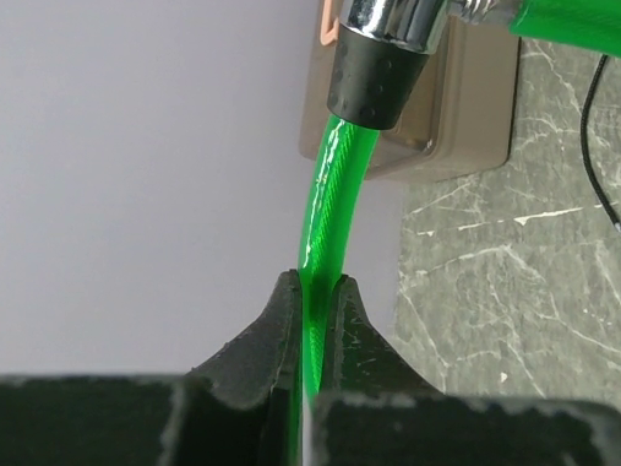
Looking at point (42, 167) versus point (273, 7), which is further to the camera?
point (273, 7)

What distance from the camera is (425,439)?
3.2 centimetres

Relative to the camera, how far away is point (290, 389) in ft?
0.248

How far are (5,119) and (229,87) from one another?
0.954 ft

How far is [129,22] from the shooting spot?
742mm

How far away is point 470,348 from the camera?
0.644 meters

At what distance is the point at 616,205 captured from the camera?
1.541 feet

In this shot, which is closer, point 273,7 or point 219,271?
point 219,271

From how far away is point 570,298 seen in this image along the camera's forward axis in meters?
0.507

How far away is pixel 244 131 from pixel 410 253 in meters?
0.313

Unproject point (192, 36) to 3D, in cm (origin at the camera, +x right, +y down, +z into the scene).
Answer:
(-16.8, -28.4, 77.1)

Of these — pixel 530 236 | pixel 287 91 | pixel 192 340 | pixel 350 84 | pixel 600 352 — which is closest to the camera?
pixel 350 84

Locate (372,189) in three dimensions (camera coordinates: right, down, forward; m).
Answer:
(0.103, -0.071, 0.855)

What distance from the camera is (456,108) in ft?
1.912

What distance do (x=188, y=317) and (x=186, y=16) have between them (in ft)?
1.403

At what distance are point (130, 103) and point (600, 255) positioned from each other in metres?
0.611

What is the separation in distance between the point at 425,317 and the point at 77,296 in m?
0.469

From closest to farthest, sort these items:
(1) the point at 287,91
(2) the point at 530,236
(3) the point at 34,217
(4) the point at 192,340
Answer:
(2) the point at 530,236
(3) the point at 34,217
(4) the point at 192,340
(1) the point at 287,91

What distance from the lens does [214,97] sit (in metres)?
0.776

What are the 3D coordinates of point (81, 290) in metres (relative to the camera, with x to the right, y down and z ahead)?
(-0.294, 0.073, 0.705)

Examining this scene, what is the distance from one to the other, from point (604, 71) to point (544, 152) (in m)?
0.103

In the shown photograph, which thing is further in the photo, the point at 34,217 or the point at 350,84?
the point at 34,217

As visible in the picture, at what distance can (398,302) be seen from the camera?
83.0 cm
